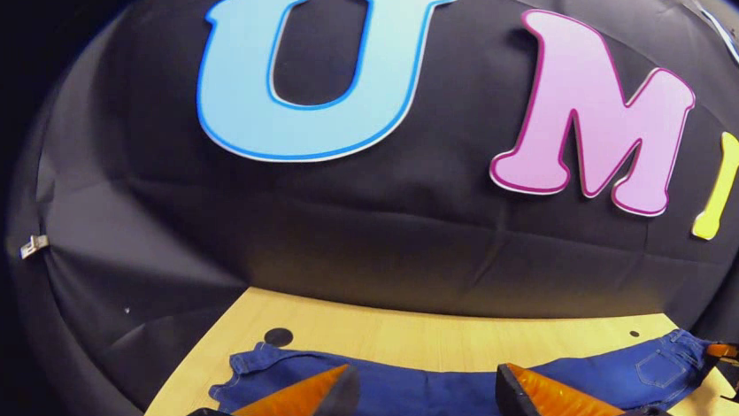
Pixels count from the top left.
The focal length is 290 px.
how far away is the cuffs at (242, 366) from the camera in this shot 31.8 centimeters
Say which is more distant from the camera: the blue jeans at (446, 415) or the point at (397, 341). the point at (397, 341)
is the point at (516, 304) nearer to camera compared to the point at (369, 104) no
Would the point at (300, 178) be farther from the viewpoint than the point at (360, 348)? no
Please report the distance between the lens and the point at (381, 350). 44.0 centimeters
